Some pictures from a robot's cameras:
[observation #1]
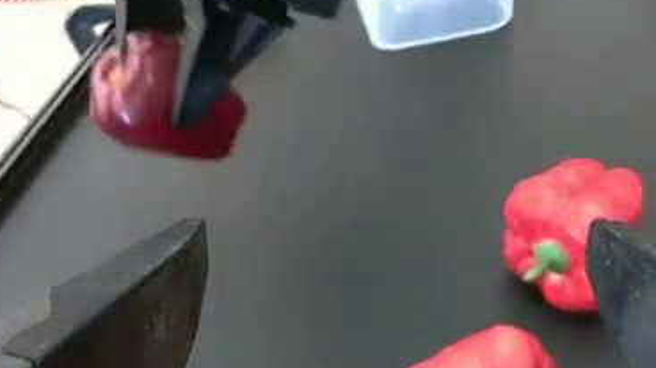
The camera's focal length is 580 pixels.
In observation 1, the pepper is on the right.
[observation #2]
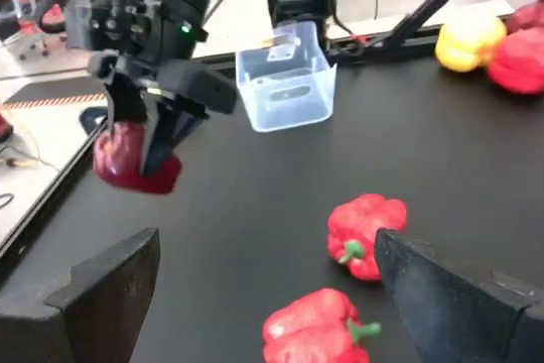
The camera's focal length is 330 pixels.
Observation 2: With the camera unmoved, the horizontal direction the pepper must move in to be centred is left.
